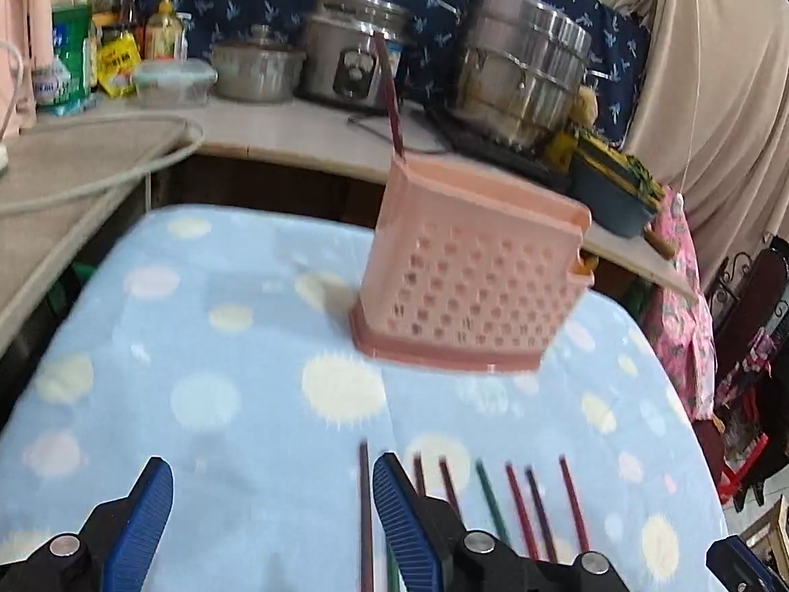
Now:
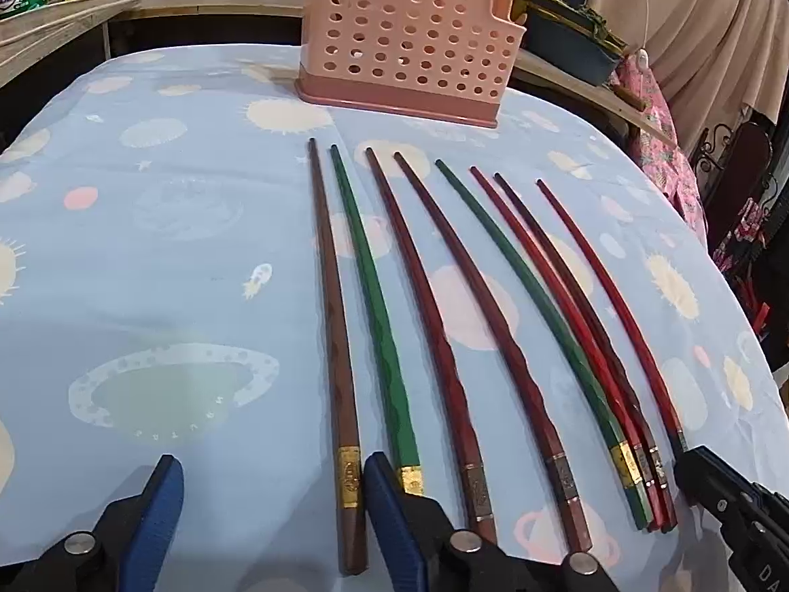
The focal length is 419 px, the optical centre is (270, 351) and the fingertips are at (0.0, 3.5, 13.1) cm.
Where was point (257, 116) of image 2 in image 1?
[313, 389]
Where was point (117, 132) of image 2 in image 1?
[167, 391]
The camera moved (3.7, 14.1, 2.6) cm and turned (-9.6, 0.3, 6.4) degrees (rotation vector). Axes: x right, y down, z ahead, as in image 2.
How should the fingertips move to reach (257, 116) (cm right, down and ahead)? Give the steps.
Same point in image 1: (313, 389)
Lens distortion: too large to triangulate
Estimated depth: about 26.5 cm
Right of the camera: about -0.9 cm
Down from the camera: about -16.8 cm
From the fingertips = (right, down, depth) - fingertips = (-0.9, -16.8, 26.5) - (0.0, 3.5, 13.1) = (-0.9, -20.3, 13.4) cm
Between the fingers? no
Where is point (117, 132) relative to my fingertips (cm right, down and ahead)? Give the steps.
Same point in image 1: (167, 391)
Lens distortion: too large to triangulate
Estimated depth: about 24.8 cm
Right of the camera: about -10.6 cm
Down from the camera: about -15.2 cm
From the fingertips = (right, down, depth) - fingertips = (-10.6, -15.2, 24.8) - (0.0, 3.5, 13.1) = (-10.6, -18.7, 11.7) cm
Between the fingers? no
